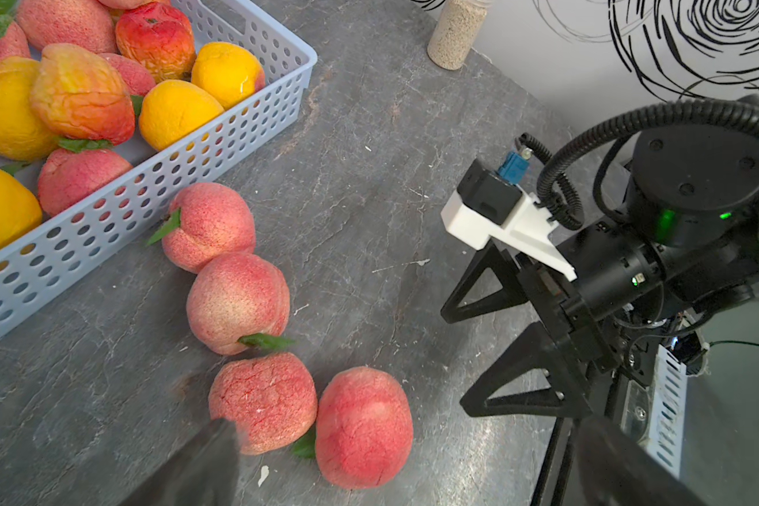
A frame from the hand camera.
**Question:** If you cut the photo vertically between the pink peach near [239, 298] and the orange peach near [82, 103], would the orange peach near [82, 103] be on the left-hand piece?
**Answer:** yes

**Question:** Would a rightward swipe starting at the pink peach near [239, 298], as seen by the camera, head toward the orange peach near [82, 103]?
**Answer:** no

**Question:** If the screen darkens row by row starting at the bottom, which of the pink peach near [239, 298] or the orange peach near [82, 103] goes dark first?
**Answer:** the pink peach

